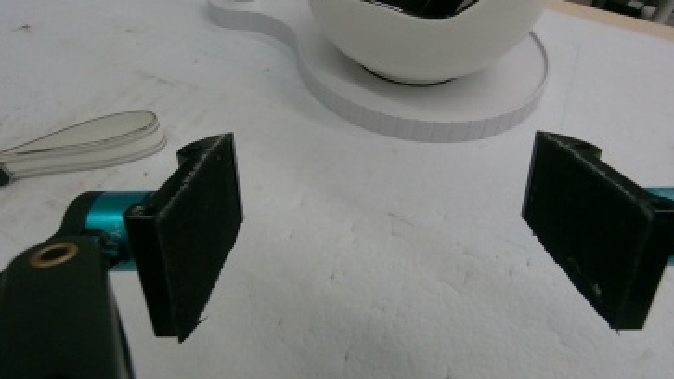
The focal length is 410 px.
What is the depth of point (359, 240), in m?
0.181
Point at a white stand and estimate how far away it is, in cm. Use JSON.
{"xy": [465, 110], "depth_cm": 22.7}
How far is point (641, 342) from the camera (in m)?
0.155
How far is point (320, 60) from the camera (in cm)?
25.1
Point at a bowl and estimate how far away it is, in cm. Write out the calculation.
Position in the image: (418, 51)
Edges: (316, 20), (535, 20)
Apparent size = 535 - 316 = 219 px
True size ~ 11.2 cm
Distance from the camera = focal length * true size / apparent size = 410 * 11.2 / 219 = 21.0 cm
